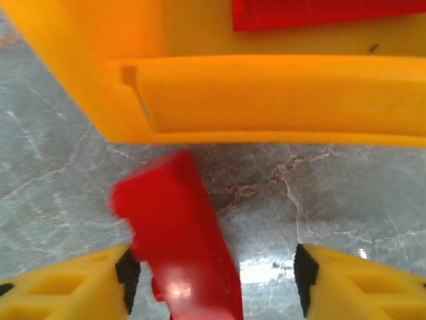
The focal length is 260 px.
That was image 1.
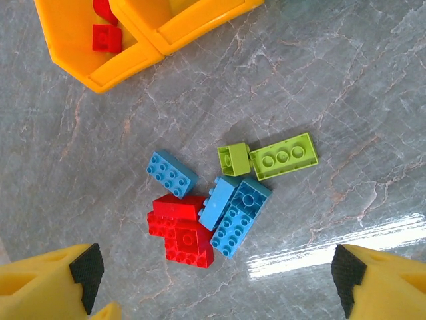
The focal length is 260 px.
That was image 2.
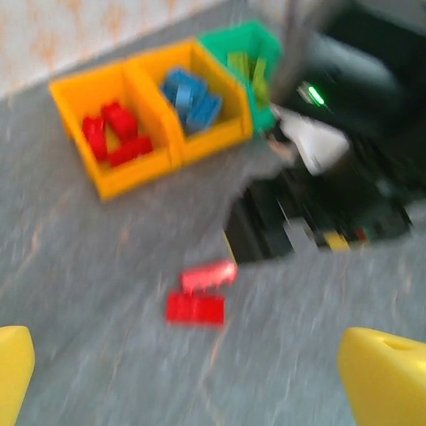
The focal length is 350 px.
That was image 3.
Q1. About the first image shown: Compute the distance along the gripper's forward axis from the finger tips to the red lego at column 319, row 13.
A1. Roughly 0.9 inches ahead of the tips.

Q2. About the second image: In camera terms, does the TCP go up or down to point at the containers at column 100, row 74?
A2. Up in the wrist-cam view.

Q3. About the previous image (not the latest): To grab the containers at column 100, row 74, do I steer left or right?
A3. Left for the containers at column 100, row 74.

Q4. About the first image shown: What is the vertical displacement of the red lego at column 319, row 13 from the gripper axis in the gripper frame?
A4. A correction of 3.1 inches up.

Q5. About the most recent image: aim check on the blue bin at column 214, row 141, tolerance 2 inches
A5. No.

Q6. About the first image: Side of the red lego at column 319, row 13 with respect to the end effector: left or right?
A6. right

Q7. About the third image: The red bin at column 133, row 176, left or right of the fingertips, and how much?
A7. 2.7 inches to the left.

